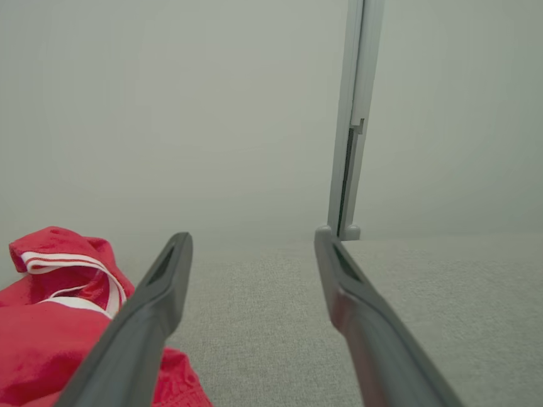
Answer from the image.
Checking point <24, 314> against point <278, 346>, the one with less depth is point <24, 314>.
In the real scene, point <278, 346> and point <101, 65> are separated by 61.9 cm, point to point.
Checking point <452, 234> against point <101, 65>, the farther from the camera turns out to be point <452, 234>.
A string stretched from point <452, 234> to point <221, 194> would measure 61.9 cm.
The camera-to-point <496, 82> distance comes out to 69.5 cm.
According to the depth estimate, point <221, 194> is 72.4 cm from the camera.
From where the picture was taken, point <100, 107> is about 62.6 cm away.
